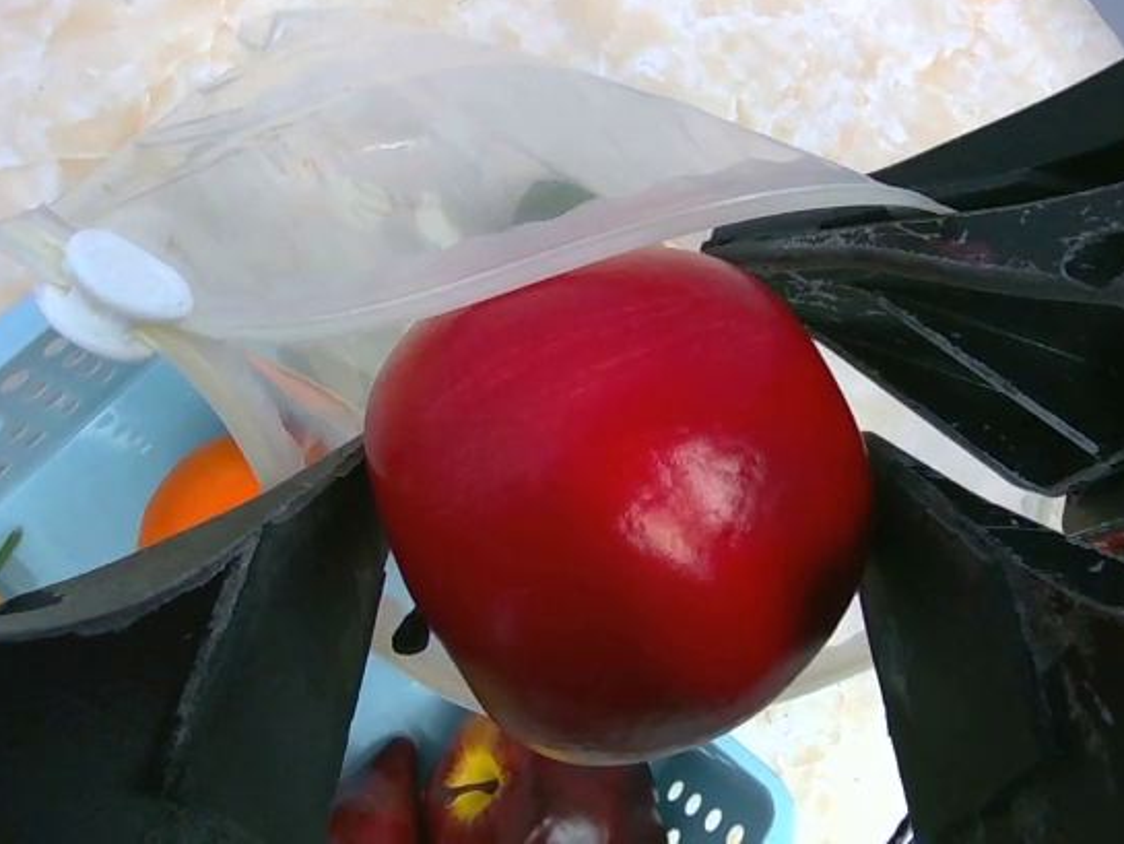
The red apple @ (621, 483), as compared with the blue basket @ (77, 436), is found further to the right in the image.
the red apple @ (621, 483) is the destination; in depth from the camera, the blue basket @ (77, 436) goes closer
